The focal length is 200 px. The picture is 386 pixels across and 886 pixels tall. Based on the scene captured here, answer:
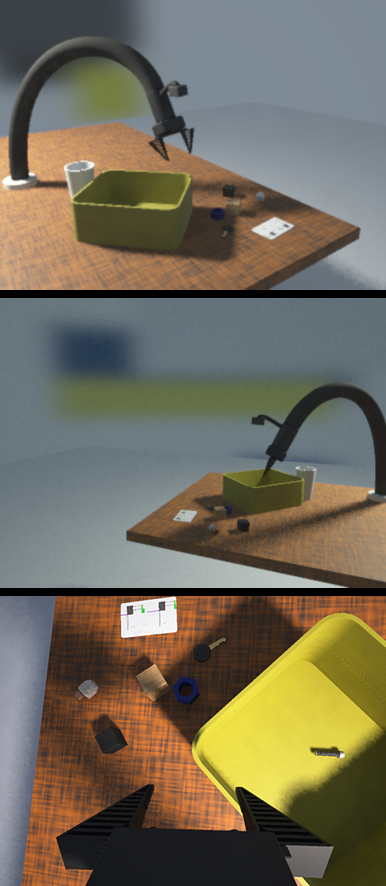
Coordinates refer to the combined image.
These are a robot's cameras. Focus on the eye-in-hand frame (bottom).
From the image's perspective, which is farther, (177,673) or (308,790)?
(177,673)

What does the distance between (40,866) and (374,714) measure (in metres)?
0.500

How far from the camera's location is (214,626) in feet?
0.950

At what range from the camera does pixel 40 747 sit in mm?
312

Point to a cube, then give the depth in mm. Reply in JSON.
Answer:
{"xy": [110, 740], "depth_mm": 270}

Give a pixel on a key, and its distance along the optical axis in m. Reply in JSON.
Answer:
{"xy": [205, 650], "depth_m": 0.285}

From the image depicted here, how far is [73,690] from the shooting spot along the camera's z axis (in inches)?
12.23

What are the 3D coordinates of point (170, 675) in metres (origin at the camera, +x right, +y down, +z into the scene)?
(-0.033, -0.095, 0.293)

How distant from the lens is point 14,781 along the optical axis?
43.59 inches

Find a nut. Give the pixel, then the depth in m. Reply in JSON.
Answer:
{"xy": [183, 684], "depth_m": 0.280}

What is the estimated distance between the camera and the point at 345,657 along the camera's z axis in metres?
0.219

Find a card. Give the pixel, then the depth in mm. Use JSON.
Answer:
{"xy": [149, 617], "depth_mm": 302}

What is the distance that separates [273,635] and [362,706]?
0.145 meters

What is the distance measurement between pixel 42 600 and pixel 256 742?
60.10 inches

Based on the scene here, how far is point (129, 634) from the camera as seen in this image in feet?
0.997

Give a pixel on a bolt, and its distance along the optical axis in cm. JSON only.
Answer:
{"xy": [337, 754], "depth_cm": 25.0}

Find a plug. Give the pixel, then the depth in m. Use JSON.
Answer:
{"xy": [85, 691], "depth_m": 0.287}

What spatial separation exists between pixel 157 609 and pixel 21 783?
126.8 centimetres

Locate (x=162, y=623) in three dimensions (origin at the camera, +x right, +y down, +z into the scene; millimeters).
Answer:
(-45, -174, 298)

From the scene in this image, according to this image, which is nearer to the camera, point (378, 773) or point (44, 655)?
point (378, 773)

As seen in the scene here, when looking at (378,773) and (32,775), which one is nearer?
(378,773)

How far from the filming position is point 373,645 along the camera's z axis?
0.185m

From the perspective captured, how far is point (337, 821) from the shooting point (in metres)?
0.251
